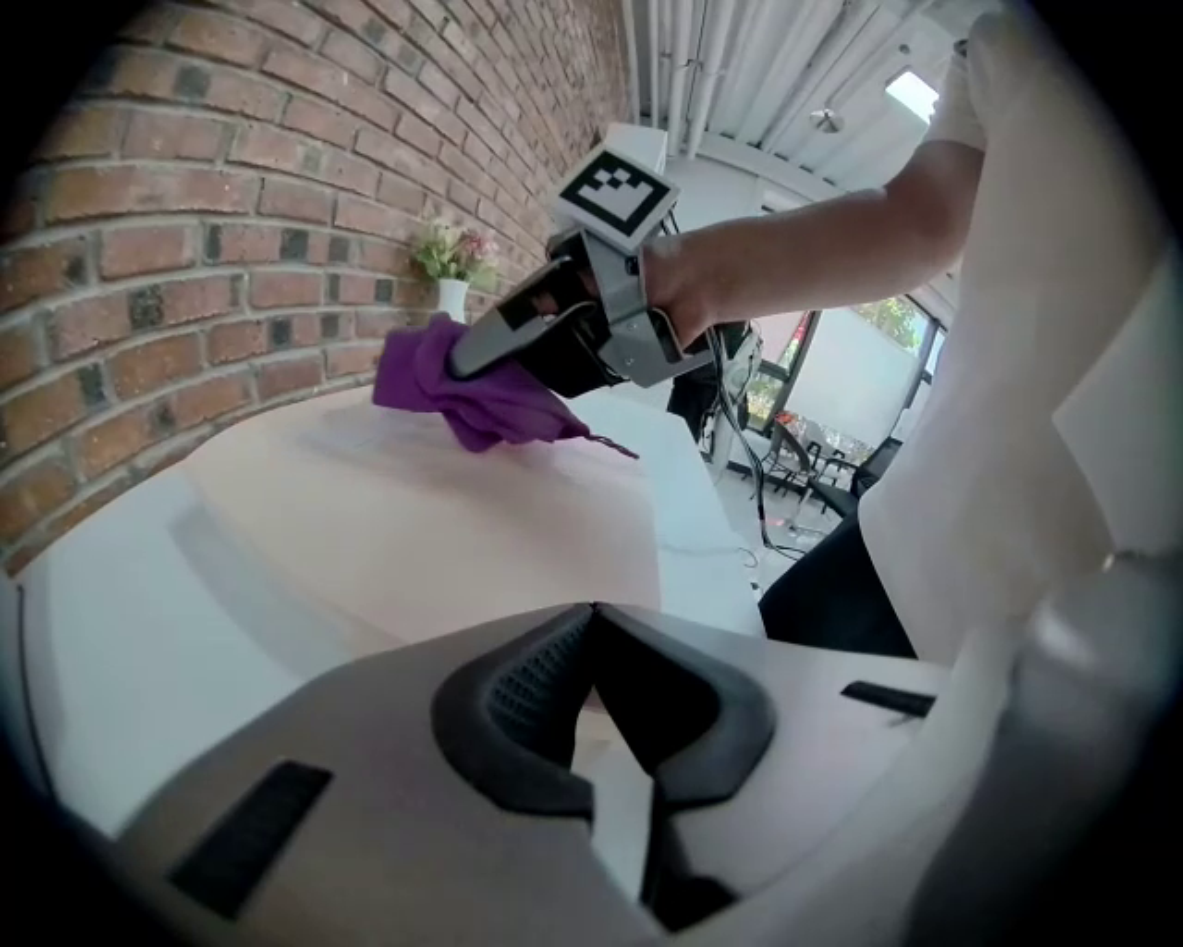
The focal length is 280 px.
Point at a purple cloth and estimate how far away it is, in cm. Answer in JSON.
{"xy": [507, 405], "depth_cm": 19.4}
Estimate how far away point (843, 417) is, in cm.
257.0
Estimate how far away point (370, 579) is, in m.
0.150
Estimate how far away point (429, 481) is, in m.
0.261
